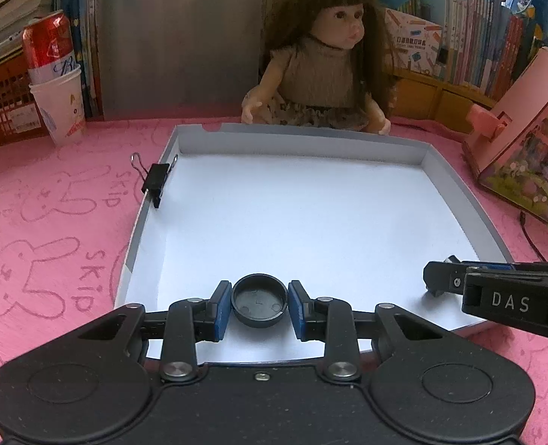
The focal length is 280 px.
Query: Quick one: the point at (x=453, y=227) or the point at (x=265, y=331), which is farther out from the camera?
Result: the point at (x=453, y=227)
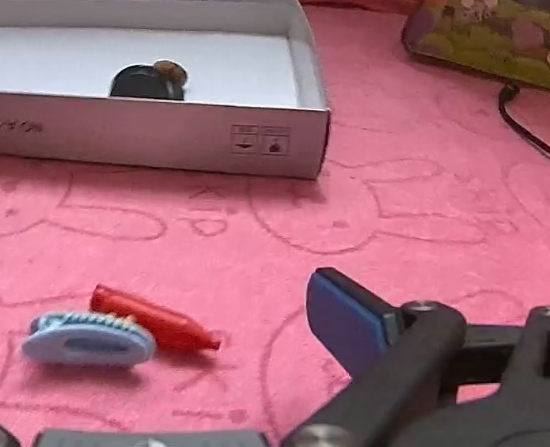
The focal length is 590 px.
Query: Quick one: the point at (x=129, y=20) or the point at (x=520, y=216), which is farther out from the camera?
Result: the point at (x=129, y=20)
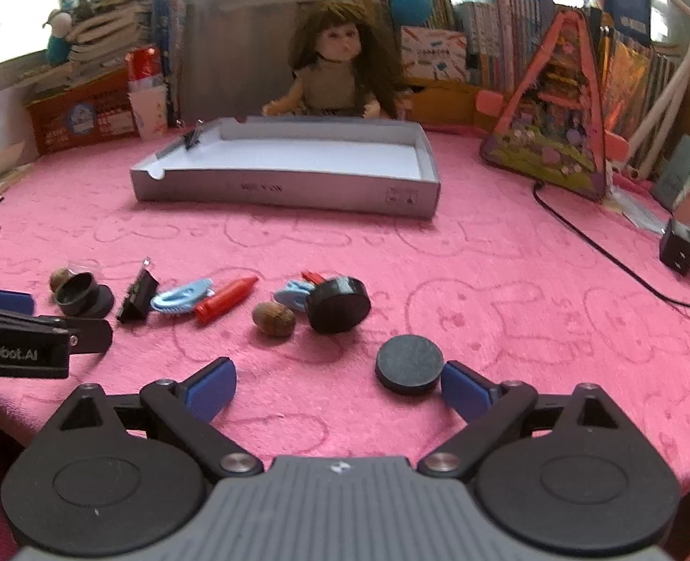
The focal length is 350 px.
Query: Quick one: the point at (x=292, y=328) or the point at (x=356, y=72), which is farther out from the camera?
Result: the point at (x=356, y=72)
